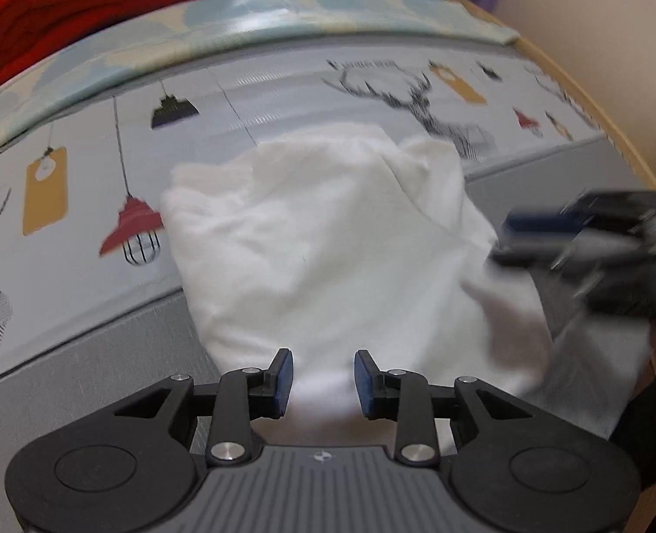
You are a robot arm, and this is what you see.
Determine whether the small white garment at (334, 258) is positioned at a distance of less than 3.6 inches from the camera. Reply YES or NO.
NO
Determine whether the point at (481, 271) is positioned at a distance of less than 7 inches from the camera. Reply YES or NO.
NO
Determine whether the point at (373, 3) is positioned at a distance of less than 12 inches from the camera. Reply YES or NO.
NO
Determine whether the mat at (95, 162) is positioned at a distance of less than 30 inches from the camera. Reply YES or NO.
YES
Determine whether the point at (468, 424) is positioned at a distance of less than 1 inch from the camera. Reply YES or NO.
NO
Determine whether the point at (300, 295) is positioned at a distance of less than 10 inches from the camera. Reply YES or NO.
YES
